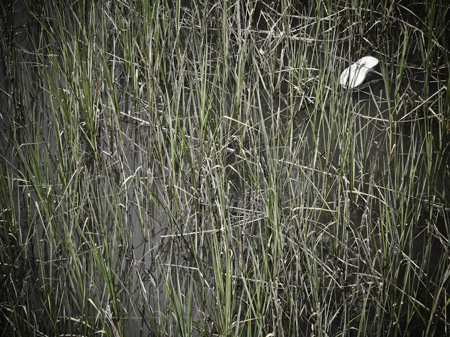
* **the white shoe at pixel column 357, row 71 z-depth:** 2.52 m
* **the white shoe at pixel column 357, row 71 width estimate:** 0.11 m
